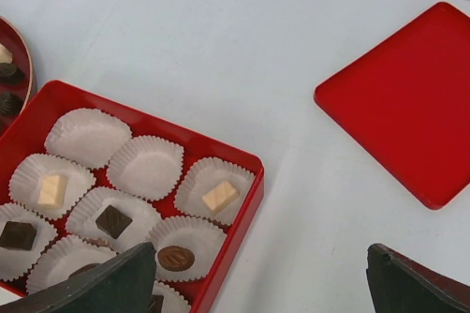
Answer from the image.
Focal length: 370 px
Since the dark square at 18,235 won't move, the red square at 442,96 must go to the left in the image to meet it.
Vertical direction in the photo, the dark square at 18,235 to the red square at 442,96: up.
